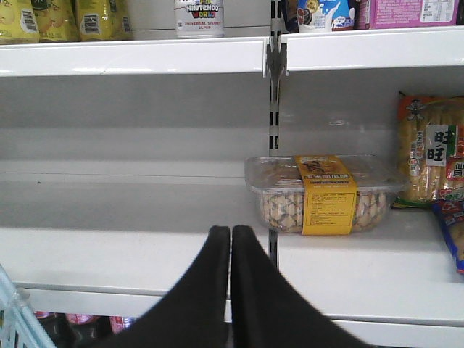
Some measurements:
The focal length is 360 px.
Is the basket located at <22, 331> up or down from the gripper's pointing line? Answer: down
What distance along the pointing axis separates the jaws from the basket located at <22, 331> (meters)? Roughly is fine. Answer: about 0.17 meters
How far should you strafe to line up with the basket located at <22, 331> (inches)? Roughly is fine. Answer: 8 inches left
